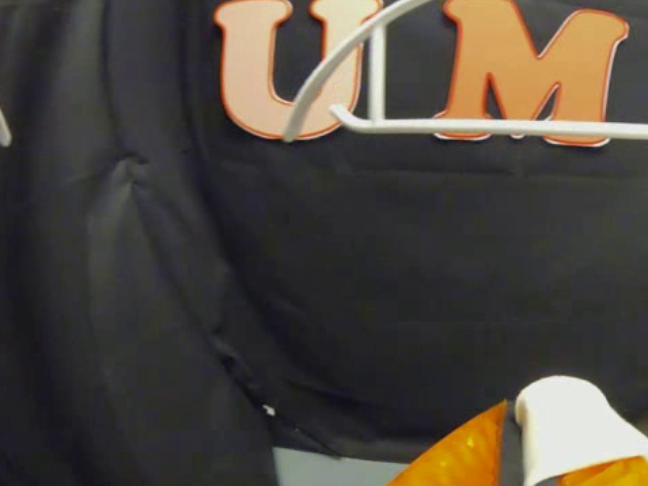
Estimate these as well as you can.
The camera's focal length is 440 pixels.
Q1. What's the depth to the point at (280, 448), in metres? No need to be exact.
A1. 1.31 metres

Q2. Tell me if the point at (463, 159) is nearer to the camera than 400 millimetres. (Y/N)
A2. N

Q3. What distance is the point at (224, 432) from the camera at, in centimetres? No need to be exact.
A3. 104 centimetres

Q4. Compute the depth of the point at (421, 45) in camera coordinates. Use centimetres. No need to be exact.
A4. 67 centimetres

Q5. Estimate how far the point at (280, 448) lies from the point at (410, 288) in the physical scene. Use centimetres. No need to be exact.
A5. 86 centimetres

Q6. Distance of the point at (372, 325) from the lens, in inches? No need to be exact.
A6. 38 inches

